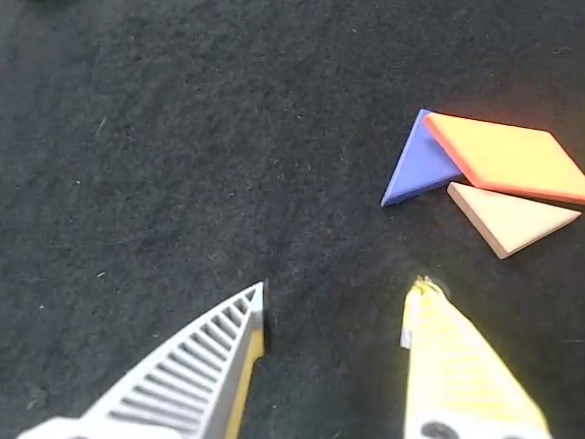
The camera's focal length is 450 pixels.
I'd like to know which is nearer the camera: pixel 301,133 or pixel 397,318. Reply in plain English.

Looking at pixel 301,133 and pixel 397,318, the camera sits closer to pixel 397,318.

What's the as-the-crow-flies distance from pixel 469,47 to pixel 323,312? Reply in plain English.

Measured point to point, pixel 469,47 and pixel 323,312 are 0.146 m apart.

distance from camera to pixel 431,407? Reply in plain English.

Pixel 431,407 appears at a camera distance of 0.087 m.

